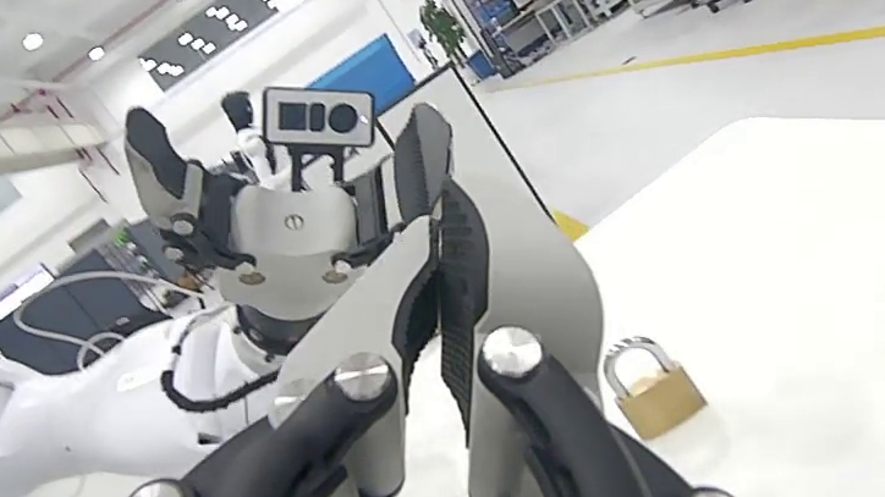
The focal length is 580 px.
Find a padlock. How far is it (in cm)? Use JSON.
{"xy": [663, 398], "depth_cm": 33.6}
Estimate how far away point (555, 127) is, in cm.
426.1
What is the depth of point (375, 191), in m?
0.282
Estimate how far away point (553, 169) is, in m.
3.532
